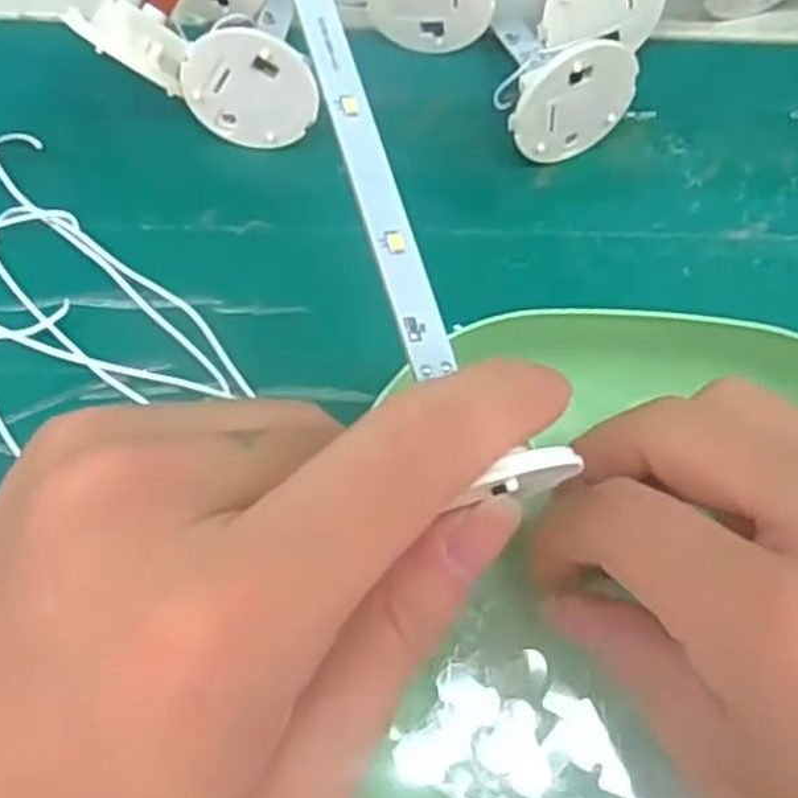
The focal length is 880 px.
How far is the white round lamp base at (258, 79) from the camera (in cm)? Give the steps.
Edges: (179, 87), (318, 87)
Actual size ~ 4.0 cm
Apparent size = 318 - 179 = 139 px
Distance from the camera = focal length * actual size / apparent size = 880 * 4.0 / 139 = 25.3 cm
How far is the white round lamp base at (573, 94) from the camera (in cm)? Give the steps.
Edges: (510, 107), (630, 107)
Actual size ~ 3.4 cm
Apparent size = 630 - 510 = 120 px
Distance from the camera = focal length * actual size / apparent size = 880 * 3.4 / 120 = 24.9 cm
